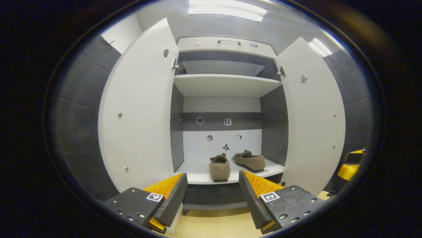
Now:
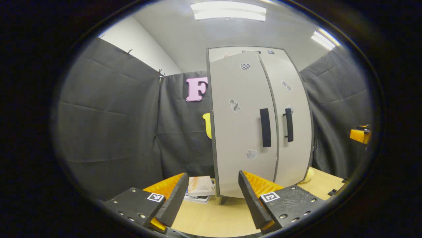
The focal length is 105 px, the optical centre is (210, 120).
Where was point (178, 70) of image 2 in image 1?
hidden
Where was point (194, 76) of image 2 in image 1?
hidden
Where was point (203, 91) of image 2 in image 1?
hidden
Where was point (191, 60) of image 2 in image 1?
hidden
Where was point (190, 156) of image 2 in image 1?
hidden
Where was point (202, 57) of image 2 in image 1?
hidden
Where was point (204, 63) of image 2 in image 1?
hidden
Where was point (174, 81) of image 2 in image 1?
hidden
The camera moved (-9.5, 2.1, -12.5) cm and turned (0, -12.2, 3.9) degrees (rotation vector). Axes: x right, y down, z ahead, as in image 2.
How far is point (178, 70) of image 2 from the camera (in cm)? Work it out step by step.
Match in image 1: hidden, so can't triangulate
Depth ≈ 257.1 cm
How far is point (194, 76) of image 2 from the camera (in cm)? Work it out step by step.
Match in image 1: hidden, so can't triangulate
Depth ≈ 126.4 cm
